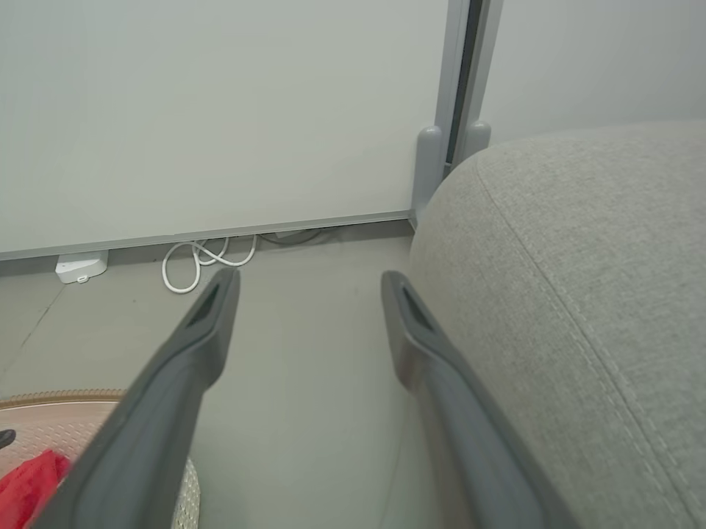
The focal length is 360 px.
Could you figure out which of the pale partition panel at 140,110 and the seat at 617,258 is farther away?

The pale partition panel lies farther out.

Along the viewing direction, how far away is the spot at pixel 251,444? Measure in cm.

I'd estimate 47.2 cm.

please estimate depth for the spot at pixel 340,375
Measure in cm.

Roughly 54.7 cm.

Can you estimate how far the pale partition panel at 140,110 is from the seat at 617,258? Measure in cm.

Approximately 61.5 cm.

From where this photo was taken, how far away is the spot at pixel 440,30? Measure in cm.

The spot at pixel 440,30 sits about 51.5 cm away.

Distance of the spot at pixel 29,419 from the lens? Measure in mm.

Roughly 354 mm from the viewpoint.

